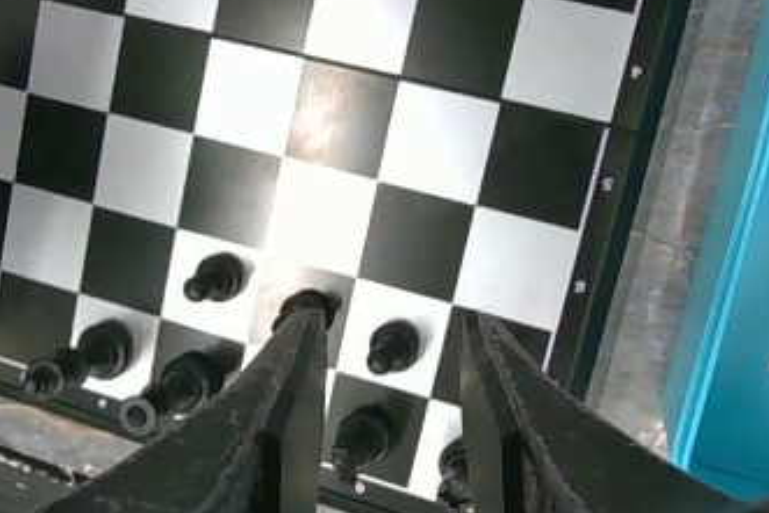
Which side edge, right or left, would the black pawn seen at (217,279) leave the frame through if it took the shortest horizontal path out?
Left
If a vertical line through the gripper splits the frame and I delete the piece holding the black pawn, is it the right or left piece that gets deleted?
Left
